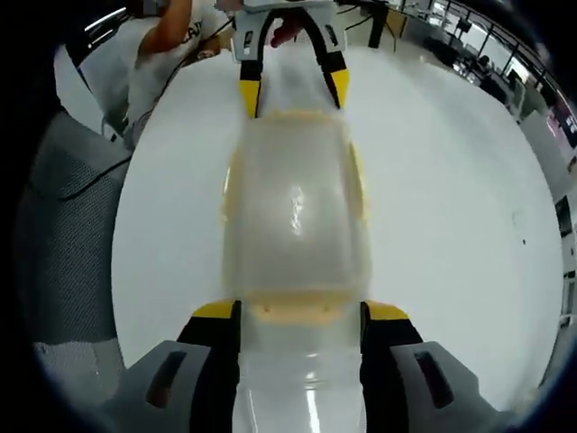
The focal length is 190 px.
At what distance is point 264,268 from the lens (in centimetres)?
14.0

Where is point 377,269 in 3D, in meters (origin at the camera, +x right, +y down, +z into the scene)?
(0.064, 0.039, 0.137)

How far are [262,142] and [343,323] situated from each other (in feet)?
0.585

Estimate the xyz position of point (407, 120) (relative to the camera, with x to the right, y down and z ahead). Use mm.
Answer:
(146, -130, 194)

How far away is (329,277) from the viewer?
0.137 metres

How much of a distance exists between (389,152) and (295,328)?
18.7cm

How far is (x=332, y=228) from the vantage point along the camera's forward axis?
0.487ft

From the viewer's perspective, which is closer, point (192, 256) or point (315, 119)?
point (192, 256)

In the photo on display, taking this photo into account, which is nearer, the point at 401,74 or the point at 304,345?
the point at 304,345

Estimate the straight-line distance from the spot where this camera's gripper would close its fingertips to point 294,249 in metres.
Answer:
0.039

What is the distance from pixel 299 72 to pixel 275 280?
0.943 feet

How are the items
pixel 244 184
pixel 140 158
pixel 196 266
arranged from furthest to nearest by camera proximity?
pixel 140 158
pixel 244 184
pixel 196 266

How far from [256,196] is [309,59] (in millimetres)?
287

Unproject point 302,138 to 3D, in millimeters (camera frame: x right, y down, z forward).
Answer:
(7, -81, 179)

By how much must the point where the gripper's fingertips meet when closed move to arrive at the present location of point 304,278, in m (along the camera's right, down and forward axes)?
(-0.005, -0.012, 0.009)

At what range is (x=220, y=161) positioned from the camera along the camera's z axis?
0.173 metres

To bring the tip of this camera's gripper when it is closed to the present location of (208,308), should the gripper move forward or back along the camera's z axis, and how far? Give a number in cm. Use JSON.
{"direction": "back", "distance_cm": 3.8}

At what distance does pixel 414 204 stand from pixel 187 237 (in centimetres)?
20.9

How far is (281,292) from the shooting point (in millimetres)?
133

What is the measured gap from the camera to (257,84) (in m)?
0.153

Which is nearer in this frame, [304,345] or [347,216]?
[304,345]

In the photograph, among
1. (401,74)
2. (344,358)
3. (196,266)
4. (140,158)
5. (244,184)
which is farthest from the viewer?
(401,74)

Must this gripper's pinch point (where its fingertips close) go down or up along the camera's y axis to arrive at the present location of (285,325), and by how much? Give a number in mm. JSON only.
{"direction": "down", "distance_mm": 22}

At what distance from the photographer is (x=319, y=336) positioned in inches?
4.80

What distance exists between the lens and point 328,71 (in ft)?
0.503

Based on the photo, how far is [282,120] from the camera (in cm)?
18.9

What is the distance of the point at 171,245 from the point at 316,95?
238mm
